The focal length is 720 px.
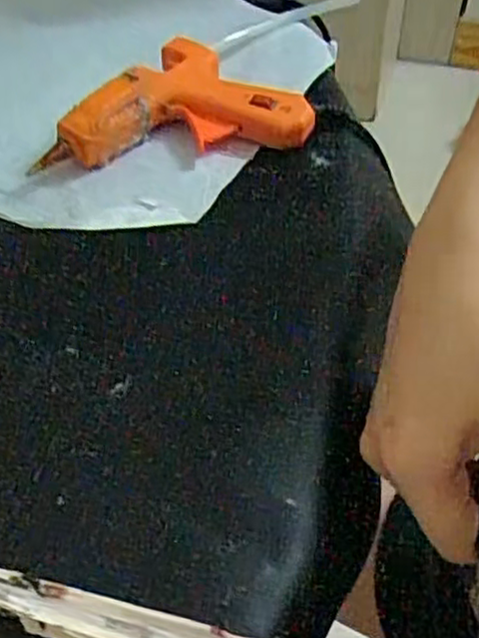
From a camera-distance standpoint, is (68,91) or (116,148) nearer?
(116,148)

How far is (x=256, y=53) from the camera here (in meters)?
0.51

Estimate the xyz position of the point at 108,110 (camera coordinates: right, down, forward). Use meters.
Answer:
(-0.075, -0.119, 0.408)

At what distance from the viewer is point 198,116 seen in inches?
16.84

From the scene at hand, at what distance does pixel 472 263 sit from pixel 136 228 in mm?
186

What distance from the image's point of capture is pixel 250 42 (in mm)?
502

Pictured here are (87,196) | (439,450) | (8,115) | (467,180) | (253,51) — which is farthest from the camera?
(253,51)

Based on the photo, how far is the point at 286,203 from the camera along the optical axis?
16.43 inches

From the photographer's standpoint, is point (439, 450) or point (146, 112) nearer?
point (439, 450)

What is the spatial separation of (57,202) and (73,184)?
0.02 m

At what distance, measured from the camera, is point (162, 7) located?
503 millimetres

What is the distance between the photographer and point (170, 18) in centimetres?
50.6

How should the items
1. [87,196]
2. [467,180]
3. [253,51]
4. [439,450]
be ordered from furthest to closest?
[253,51], [87,196], [467,180], [439,450]

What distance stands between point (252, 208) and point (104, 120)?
0.319 feet

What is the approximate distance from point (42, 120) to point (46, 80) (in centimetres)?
3.3

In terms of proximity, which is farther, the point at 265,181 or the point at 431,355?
the point at 265,181

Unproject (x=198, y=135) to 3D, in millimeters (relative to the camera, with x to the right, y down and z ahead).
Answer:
(-25, -109, 425)

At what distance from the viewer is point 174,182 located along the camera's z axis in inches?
16.18

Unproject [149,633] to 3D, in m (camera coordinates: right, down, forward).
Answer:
(-0.031, 0.106, 0.239)

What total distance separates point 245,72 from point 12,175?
0.641 feet

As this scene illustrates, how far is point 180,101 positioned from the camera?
43.3 cm

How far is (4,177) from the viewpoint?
0.41 metres

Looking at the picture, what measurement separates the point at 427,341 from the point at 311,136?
199 millimetres
